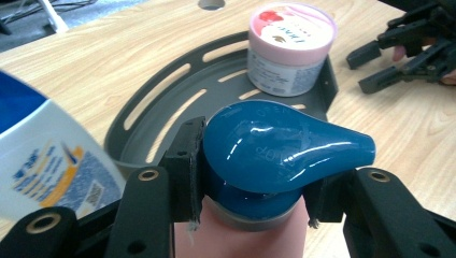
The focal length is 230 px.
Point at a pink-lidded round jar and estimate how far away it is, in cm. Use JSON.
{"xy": [294, 29], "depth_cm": 25.2}
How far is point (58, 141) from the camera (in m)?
0.116
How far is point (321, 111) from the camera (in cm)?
27.8
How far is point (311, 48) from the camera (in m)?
0.235
